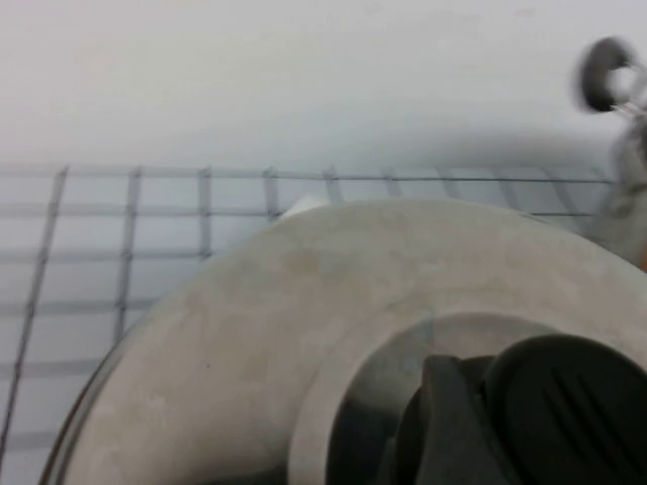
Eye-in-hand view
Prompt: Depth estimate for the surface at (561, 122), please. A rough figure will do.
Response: 21 inches

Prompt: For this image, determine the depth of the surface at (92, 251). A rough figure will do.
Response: 16 inches

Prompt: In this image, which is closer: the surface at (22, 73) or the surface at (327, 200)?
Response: the surface at (22, 73)

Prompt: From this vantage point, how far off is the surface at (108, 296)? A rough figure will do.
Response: 15 inches

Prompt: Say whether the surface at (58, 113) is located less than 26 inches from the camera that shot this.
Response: yes

